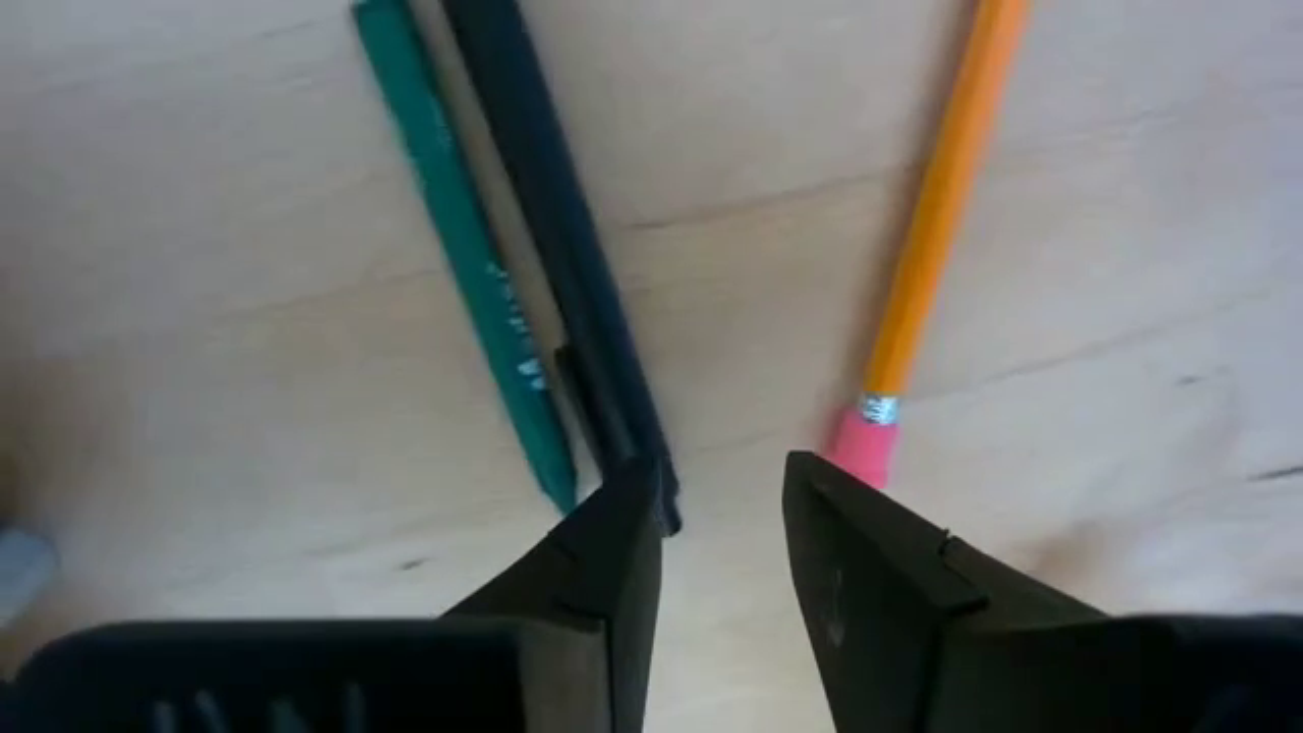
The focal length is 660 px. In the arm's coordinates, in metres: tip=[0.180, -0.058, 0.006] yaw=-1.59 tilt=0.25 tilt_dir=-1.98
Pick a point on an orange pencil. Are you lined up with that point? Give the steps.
Orange pencil: at (866, 430)
Where the gripper would land: (689, 435)
Gap right in the picture ≈ 0.033 m
Gap up in the picture ≈ 0.000 m
Picture right, in the arm's axes = (cos(yaw), sin(yaw)) = (cos(-1.59), sin(-1.59)) = (-0.019, -1.000)
Picture up, in the arm's axes = (-sin(yaw), cos(yaw)) = (1.000, -0.019)
Move = gap right × picture right + gap up × picture up = 0.033 × (-0.019, -1.000) + 0.000 × (1.000, -0.019) = (-0.001, -0.033) m
New position = tip + move = (0.180, -0.058) + (-0.001, -0.033) = (0.179, -0.091) m
Length of the move = √((-0.001)² + (-0.033)²) = 0.033 m
Lined up (within 0.02 m)? 0.033 ≥ 0.02, so no
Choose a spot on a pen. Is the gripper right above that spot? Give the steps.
Pen: at (522, 373)
Where the gripper would land: (689, 435)
Gap right in the picture ≈ -0.030 m
Gap up in the picture ≈ 0.017 m
Picture right, in the arm's axes = (cos(yaw), sin(yaw)) = (cos(-1.59), sin(-1.59)) = (-0.019, -1.000)
Picture up, in the arm's axes = (-sin(yaw), cos(yaw)) = (1.000, -0.019)
Move = gap right × picture right + gap up × picture up = -0.030 × (-0.019, -1.000) + 0.017 × (1.000, -0.019) = (0.018, 0.030) m
New position = tip + move = (0.180, -0.058) + (0.018, 0.030) = (0.198, -0.028) m
Length of the move = √(0.018² + 0.030²) = 0.035 m
Lined up (within 0.02 m)? 0.035 ≥ 0.02, so no
